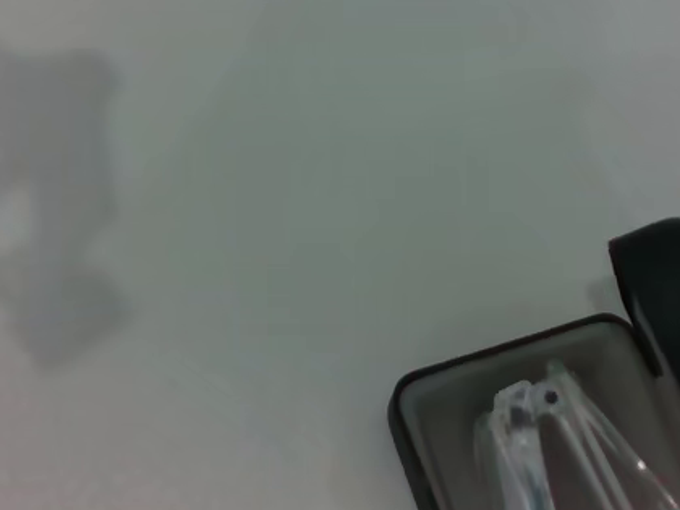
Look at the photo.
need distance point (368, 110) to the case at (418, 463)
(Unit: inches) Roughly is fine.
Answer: Around 4 inches
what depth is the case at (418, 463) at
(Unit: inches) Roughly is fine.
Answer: Around 9 inches
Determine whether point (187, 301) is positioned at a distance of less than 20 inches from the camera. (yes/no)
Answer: Yes
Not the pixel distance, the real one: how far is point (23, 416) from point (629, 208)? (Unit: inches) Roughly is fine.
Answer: Around 7 inches
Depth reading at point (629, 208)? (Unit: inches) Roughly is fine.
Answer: Around 11 inches
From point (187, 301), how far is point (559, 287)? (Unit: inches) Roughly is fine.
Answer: Around 4 inches
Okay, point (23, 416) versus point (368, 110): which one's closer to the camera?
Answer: Point (23, 416)
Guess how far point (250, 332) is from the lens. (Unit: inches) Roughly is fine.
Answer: Around 10 inches
